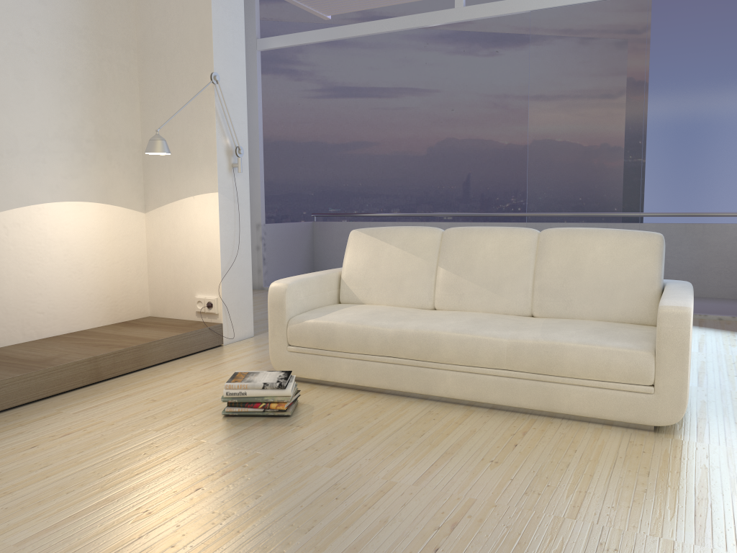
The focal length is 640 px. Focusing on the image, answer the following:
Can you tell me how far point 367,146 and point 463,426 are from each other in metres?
8.71

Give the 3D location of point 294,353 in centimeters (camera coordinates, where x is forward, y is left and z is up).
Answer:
(359, 42, -43)

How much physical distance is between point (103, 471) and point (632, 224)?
4.80 metres

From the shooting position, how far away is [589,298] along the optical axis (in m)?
3.35

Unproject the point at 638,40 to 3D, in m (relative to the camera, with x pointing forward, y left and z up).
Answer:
(5.47, -2.32, 2.02)

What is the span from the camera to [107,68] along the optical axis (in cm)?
443

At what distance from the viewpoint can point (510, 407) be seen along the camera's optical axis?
10.1ft

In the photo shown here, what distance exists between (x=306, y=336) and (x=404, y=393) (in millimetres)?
630

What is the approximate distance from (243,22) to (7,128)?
1.76m

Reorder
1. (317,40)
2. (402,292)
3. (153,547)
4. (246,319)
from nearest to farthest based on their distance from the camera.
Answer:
(153,547) < (402,292) < (246,319) < (317,40)

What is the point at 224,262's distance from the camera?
453 centimetres

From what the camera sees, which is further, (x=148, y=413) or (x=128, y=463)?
(x=148, y=413)

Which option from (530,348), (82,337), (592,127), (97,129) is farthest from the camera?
(592,127)

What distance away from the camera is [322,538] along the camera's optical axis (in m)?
1.91

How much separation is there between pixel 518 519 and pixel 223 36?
3.72m

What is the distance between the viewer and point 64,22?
4116 millimetres

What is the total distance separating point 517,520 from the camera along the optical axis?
201cm

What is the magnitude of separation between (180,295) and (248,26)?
392cm

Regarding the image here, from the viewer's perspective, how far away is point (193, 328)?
4.36m

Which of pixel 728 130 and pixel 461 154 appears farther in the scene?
pixel 461 154

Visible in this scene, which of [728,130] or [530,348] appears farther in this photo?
[728,130]

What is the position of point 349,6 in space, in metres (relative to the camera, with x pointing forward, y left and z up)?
(8.13, 0.24, 3.43)

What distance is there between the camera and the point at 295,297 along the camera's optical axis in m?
3.66
